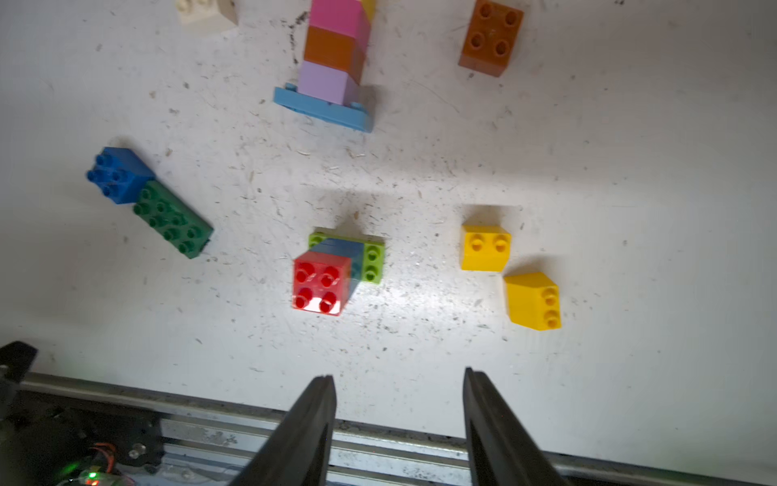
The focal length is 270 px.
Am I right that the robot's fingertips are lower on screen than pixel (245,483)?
no
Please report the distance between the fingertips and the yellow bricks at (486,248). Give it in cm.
12.9
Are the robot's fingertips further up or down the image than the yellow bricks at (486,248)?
down
